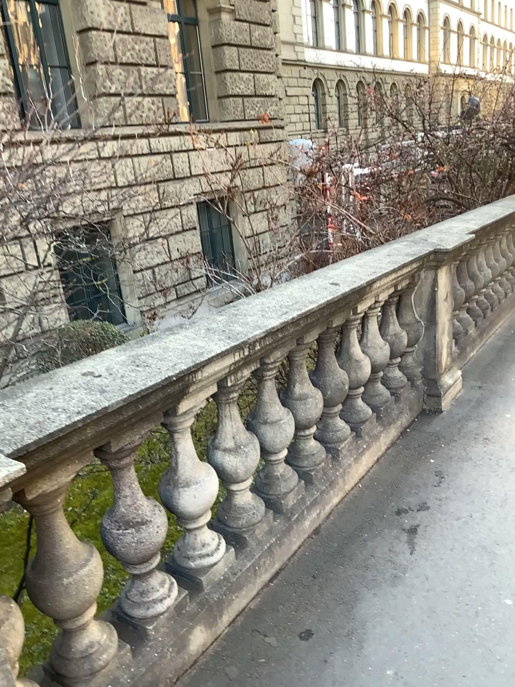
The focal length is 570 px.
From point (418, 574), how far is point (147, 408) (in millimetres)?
1338

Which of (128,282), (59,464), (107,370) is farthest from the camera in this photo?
(128,282)

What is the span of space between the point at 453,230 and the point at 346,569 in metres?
2.24

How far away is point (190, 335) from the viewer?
181 centimetres

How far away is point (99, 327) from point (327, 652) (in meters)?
1.33

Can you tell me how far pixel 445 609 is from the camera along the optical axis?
203 centimetres

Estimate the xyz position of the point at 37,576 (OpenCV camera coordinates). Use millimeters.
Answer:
(-582, 641, 1510)

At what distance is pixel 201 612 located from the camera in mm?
1925

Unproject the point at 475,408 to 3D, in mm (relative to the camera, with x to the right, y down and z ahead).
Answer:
(1368, 450, 3555)

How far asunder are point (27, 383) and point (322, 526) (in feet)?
5.10

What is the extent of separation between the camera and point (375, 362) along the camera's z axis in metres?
3.12

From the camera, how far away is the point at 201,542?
2.00m

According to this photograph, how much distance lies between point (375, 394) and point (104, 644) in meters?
1.93

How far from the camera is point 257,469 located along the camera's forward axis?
2.36m

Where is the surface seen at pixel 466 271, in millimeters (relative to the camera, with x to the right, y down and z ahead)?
(1622, -500, 4375)

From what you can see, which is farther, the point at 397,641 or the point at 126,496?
the point at 397,641

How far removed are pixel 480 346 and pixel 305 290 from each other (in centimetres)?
268

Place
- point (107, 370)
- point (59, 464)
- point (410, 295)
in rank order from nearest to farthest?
point (59, 464) → point (107, 370) → point (410, 295)

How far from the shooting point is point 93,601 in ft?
5.19

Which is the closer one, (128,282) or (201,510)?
(201,510)

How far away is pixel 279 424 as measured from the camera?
238cm

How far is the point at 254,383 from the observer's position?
218 cm

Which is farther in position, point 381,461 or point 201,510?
point 381,461
